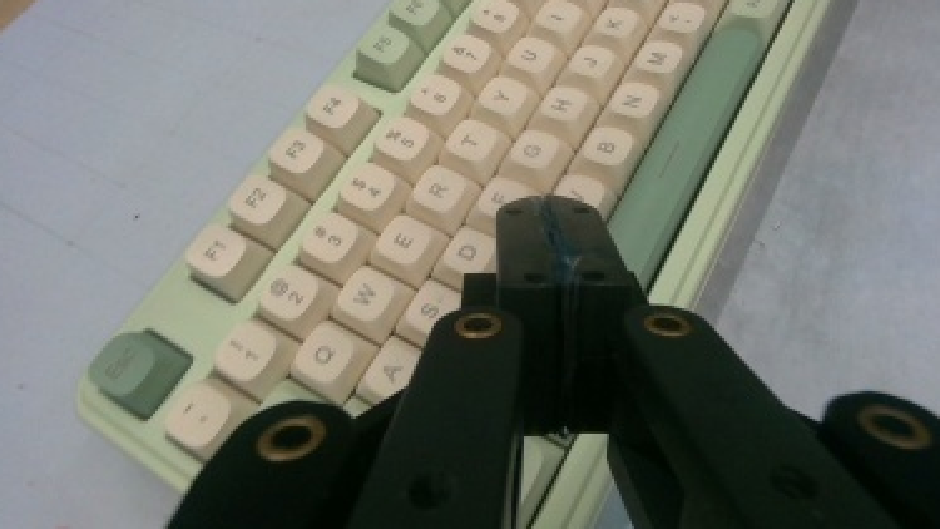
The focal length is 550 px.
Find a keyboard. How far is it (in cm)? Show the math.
Position in the image: (485, 101)
Edges: (157, 283), (809, 52)
Size in the image = sqrt((809 - 157)^2 + (283 - 52)^2) = 692 px
Actual size ≈ 21.6 cm
Distance = focal length * actual size / size in the image = 550 * 21.6 / 692 = 17.2 cm
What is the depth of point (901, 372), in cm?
14.7
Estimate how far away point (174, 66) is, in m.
0.254
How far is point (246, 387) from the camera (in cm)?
14.0
